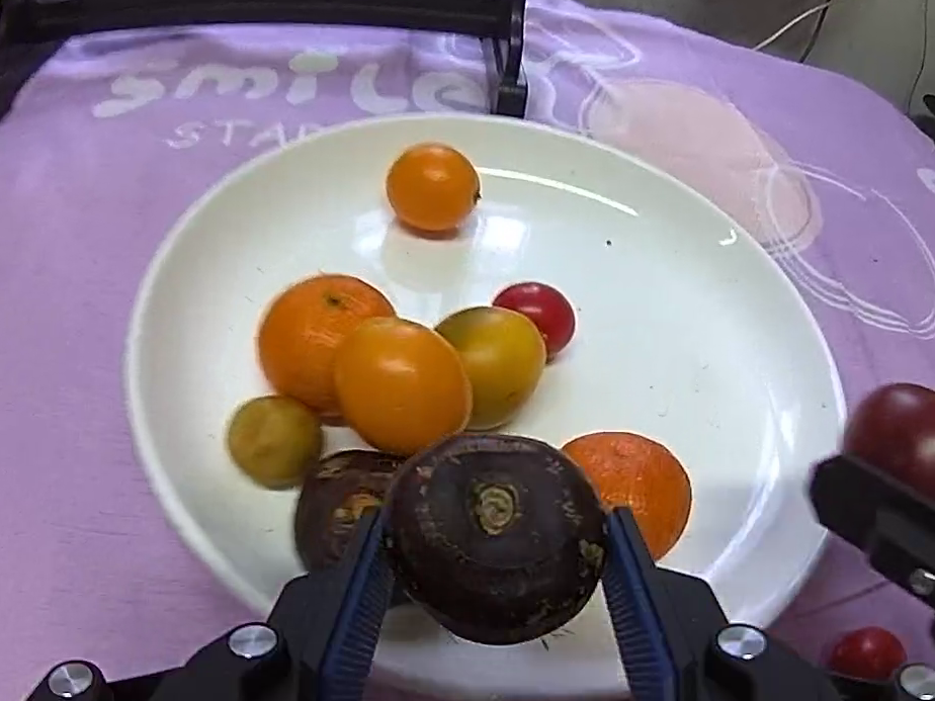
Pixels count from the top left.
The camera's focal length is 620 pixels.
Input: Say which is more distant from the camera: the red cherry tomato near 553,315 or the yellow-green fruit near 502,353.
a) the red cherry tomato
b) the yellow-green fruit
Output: a) the red cherry tomato
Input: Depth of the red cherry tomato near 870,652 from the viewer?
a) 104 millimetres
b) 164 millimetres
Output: b) 164 millimetres
